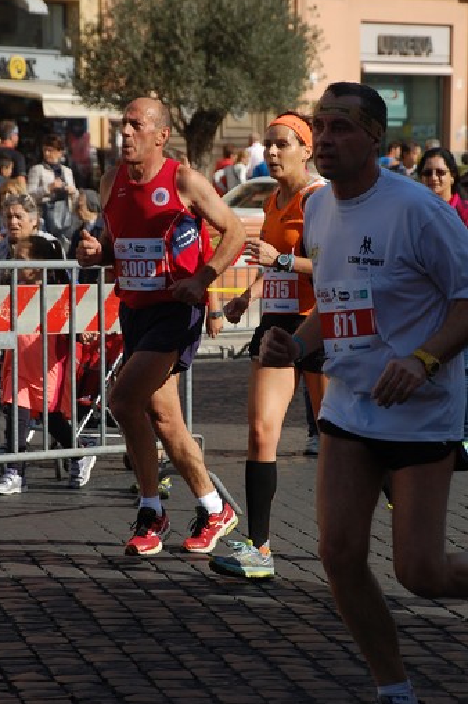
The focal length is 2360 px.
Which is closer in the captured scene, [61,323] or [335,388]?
[335,388]

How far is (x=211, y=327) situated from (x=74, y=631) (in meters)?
3.29

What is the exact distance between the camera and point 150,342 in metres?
10.2

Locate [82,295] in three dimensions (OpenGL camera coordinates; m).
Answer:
(-0.80, 0.30, -12.53)

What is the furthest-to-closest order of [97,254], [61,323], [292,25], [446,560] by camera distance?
[292,25], [61,323], [97,254], [446,560]

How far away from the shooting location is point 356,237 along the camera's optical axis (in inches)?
263

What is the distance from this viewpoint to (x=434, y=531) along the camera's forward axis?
6.43 m

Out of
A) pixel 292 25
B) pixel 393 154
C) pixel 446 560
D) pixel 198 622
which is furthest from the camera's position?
pixel 292 25

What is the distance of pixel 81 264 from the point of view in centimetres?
1042

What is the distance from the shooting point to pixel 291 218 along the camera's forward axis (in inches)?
400

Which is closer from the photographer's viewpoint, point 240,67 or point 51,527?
point 51,527

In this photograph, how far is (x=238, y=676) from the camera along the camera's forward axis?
7612mm

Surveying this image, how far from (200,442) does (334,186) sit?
7.27 metres

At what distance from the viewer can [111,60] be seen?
144 feet

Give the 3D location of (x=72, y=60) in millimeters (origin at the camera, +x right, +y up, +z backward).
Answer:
(-3205, 5791, -46895)

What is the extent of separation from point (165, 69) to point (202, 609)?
3538 centimetres

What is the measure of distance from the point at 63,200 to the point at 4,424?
11.7 metres

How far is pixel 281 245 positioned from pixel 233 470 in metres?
3.89

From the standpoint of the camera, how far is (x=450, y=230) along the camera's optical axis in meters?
6.57

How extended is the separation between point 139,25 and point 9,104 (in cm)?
289

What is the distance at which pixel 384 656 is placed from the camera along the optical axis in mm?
6554

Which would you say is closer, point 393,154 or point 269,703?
point 269,703

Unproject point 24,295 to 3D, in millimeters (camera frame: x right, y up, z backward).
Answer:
(-1081, 289, -12161)
